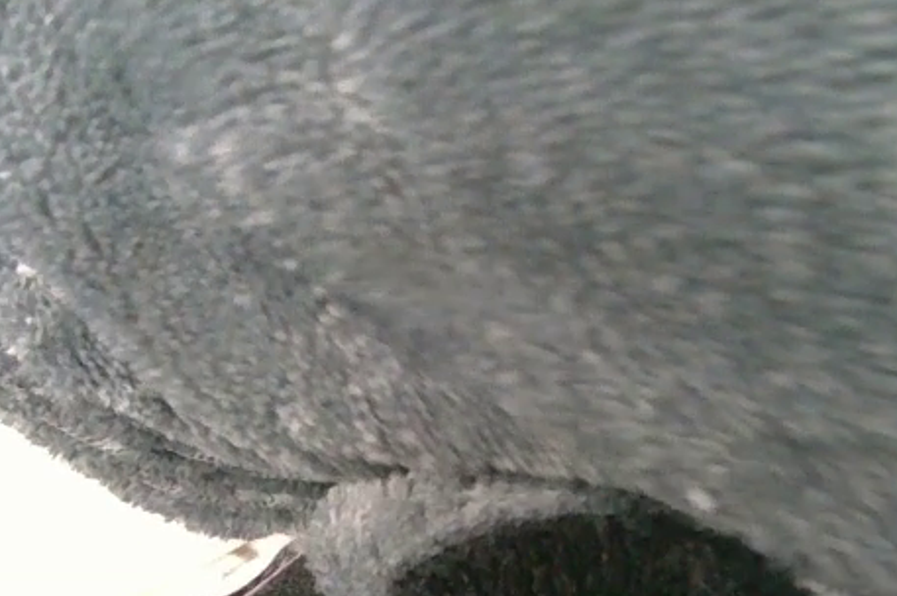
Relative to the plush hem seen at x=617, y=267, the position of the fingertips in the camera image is lower.
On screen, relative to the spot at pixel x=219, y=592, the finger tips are higher.
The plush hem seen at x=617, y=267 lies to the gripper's right.
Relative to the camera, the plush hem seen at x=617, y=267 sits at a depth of 6.3 centimeters.
